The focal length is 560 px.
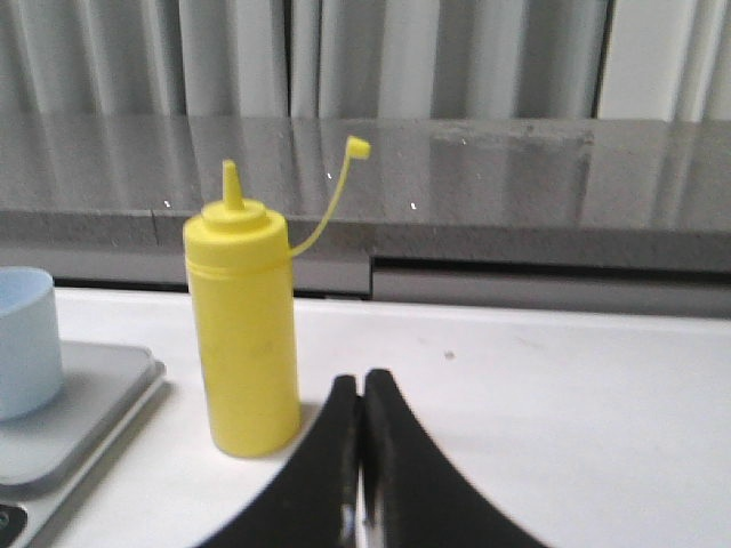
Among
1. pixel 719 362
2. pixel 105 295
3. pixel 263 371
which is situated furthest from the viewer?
pixel 105 295

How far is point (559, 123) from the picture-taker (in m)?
1.005

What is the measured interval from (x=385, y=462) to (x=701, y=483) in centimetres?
36.5

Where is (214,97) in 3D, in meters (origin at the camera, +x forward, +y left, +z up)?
(1.169, 0.306, 0.338)

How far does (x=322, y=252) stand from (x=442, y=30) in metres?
0.679

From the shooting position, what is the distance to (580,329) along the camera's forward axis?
528 millimetres

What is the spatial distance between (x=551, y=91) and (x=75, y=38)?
3.217ft

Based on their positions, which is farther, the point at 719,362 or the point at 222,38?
the point at 222,38

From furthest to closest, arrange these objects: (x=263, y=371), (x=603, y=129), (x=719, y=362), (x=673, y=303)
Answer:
1. (x=603, y=129)
2. (x=673, y=303)
3. (x=719, y=362)
4. (x=263, y=371)

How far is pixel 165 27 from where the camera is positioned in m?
1.117

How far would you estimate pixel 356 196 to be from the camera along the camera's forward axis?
0.623m

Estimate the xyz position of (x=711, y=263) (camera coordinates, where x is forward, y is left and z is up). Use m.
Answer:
(0.511, -0.314, -0.002)

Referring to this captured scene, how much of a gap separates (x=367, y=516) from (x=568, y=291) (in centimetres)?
50.9

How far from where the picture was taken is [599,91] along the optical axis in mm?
1071

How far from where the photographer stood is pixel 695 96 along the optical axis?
1.007 meters

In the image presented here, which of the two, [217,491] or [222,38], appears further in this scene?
[222,38]

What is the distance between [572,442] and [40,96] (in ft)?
4.224

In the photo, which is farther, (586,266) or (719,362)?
(586,266)

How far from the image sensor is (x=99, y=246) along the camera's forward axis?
60.7 centimetres

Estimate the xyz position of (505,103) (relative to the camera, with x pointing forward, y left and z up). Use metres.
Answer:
(1.107, -0.281, 0.309)

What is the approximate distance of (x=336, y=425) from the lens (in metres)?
0.090

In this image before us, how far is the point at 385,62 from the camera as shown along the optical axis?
3.696ft

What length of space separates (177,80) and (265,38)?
0.215 meters
